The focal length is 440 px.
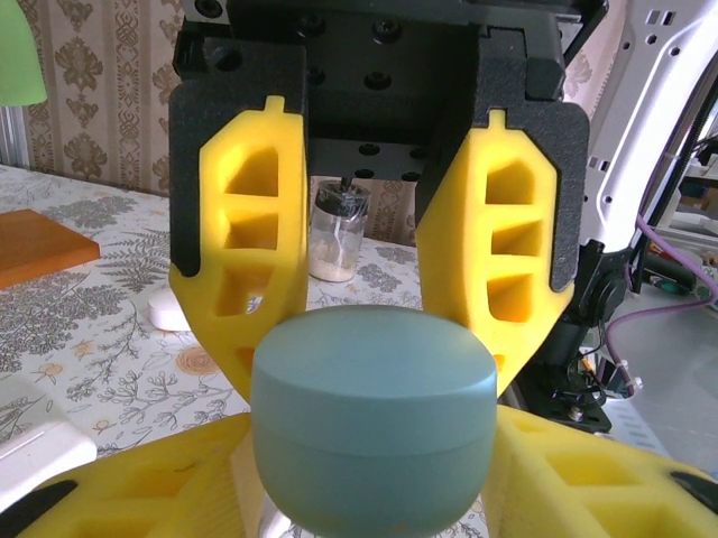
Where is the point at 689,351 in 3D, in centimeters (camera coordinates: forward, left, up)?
(56.4, -42.6, -10.7)

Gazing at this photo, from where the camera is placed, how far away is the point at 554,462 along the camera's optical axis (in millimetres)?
68

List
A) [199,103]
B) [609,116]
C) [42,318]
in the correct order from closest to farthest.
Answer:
[199,103], [609,116], [42,318]

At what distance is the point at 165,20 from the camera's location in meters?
0.609

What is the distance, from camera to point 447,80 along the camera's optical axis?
0.106 meters

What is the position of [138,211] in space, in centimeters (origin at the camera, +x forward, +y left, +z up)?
(59.7, 30.8, 8.0)

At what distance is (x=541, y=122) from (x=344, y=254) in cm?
43.6

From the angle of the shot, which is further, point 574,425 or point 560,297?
point 574,425

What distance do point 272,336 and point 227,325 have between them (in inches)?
0.66

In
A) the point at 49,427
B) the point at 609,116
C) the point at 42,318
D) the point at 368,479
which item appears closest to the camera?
the point at 368,479

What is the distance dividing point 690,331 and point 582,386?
331 millimetres

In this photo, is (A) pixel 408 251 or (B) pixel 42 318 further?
(A) pixel 408 251

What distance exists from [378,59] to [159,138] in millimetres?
683

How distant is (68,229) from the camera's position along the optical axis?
47.9 cm

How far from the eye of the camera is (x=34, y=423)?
0.915 feet

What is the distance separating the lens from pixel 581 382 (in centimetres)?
42.3

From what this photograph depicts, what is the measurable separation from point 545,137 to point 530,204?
1.4cm

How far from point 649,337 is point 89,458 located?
63.0 centimetres

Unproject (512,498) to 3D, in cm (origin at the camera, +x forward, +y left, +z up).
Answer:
(6.9, -2.4, -3.6)

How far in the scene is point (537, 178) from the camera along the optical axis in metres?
0.091

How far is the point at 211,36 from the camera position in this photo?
104mm

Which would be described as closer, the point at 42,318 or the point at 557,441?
the point at 557,441

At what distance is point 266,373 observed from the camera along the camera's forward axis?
61mm
